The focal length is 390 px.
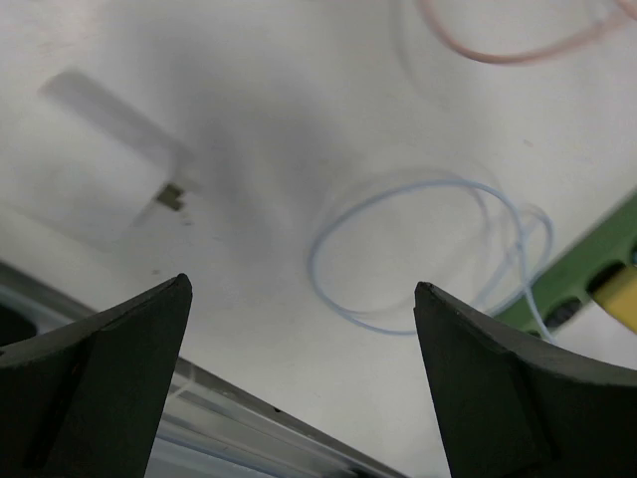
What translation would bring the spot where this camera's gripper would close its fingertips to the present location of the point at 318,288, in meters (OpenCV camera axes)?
(0.007, 0.017, 0.138)

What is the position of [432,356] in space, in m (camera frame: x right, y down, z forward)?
(0.037, 0.037, 0.124)

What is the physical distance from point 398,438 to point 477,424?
436 millimetres

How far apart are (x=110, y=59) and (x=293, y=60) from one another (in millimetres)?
83

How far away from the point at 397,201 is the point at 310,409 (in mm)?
229

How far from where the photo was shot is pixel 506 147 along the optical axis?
26.7 cm

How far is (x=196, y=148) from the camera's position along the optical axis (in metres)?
0.202

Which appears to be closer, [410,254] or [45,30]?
[45,30]

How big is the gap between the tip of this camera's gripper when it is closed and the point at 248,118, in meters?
0.101

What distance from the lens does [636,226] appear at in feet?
1.029

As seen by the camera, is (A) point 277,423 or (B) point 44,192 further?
(A) point 277,423

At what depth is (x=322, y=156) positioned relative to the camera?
0.747 feet

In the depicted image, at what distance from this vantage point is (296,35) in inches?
7.34

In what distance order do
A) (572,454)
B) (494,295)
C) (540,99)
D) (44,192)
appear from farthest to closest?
(494,295)
(540,99)
(44,192)
(572,454)

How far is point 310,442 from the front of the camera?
409 millimetres

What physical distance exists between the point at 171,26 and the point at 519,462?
0.640 feet

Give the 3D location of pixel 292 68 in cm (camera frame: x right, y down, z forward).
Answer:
(-1.2, -8.7, 19.4)

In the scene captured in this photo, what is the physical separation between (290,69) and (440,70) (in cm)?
8.8

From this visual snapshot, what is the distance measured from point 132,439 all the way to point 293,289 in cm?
18.0

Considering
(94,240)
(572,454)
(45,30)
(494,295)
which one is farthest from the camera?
(494,295)

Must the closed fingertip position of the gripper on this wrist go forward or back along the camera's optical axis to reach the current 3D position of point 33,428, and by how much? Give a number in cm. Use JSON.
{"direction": "back", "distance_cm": 8.2}

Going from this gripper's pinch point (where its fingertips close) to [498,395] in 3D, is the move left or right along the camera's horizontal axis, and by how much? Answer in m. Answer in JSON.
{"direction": "right", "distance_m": 0.043}

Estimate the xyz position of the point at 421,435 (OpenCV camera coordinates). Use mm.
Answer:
(132, 246, 490)

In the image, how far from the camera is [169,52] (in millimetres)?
174

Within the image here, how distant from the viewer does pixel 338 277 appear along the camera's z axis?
28.7 cm

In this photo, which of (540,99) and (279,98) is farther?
(540,99)

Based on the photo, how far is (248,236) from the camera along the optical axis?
0.796ft
